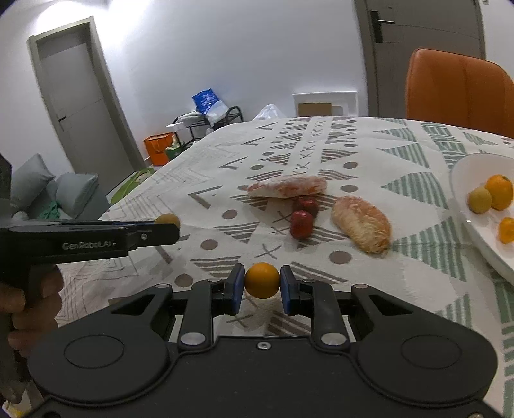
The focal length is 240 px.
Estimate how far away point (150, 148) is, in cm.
233.9
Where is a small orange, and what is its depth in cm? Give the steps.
Position in the image: (262, 280)
Edge pixels: (261, 262), (261, 298)
Apparent span = 298 − 262 = 36 px
Real span ≈ 2.0 cm
Depth = focal length × real span ÷ apparent span = 240 × 2.0 ÷ 36 = 13.3 cm
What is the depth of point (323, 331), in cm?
6.1
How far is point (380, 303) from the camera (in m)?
0.077
